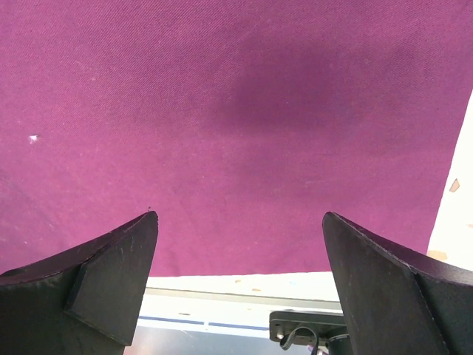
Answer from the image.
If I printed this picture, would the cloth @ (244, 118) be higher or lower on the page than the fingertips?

Higher.

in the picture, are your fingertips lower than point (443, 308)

No.

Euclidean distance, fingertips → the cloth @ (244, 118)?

Roughly 5.7 cm.

